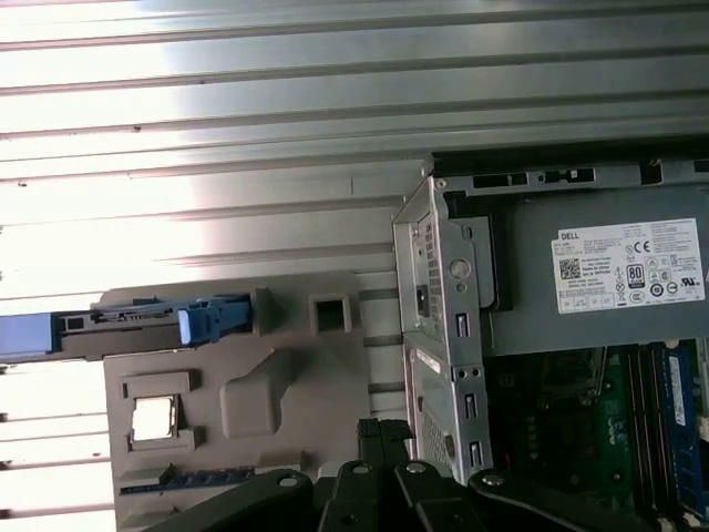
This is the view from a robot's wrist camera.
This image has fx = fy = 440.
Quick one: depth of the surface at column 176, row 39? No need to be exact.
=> 38 cm or so.
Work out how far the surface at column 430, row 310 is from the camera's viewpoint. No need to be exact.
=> Maybe 32 cm.
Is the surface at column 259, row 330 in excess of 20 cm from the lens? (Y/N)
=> Y
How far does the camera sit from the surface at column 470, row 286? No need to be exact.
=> Around 21 cm.
